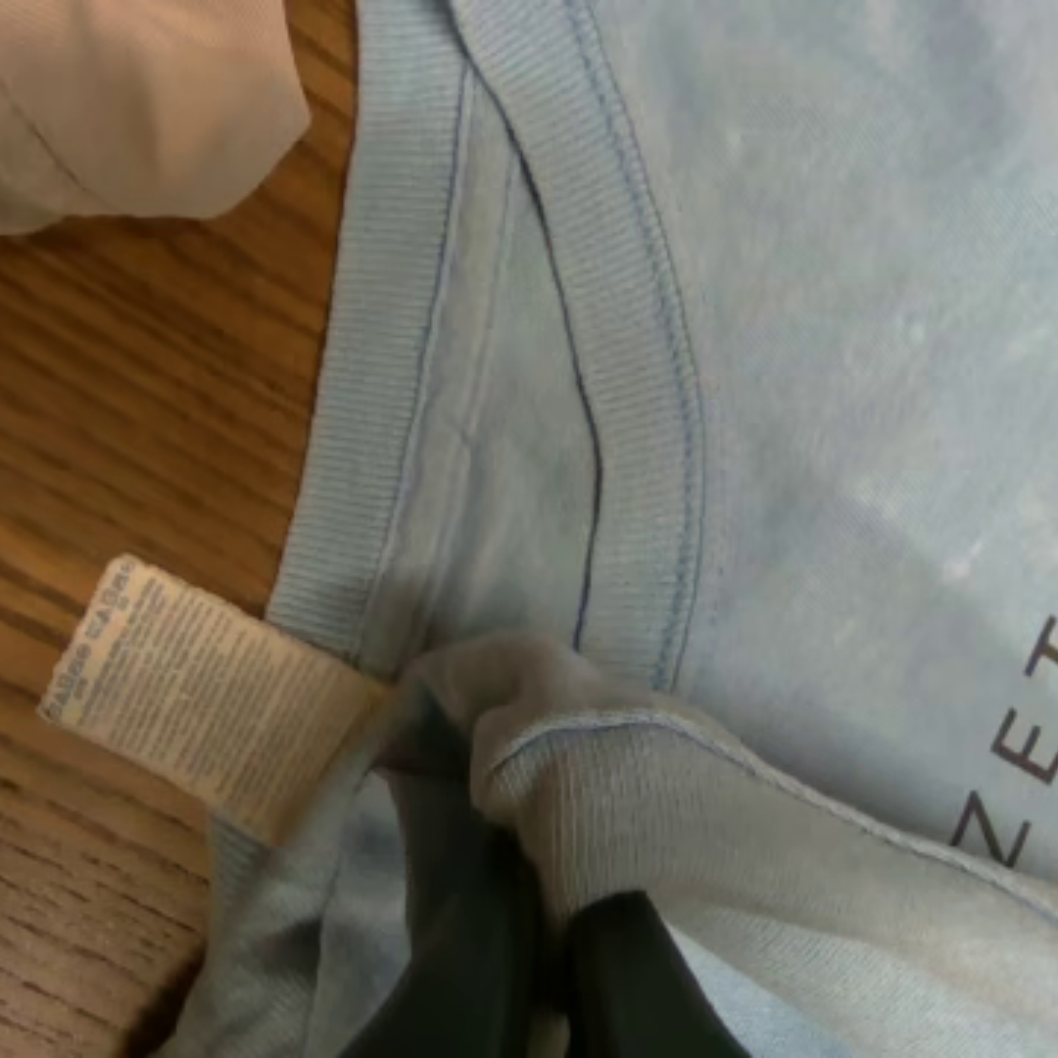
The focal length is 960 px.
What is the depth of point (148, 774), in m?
0.141
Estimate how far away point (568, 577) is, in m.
0.150
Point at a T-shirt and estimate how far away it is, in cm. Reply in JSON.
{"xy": [909, 362], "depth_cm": 15.8}
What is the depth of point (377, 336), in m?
0.142
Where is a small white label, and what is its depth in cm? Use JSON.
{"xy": [189, 689], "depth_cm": 14.1}
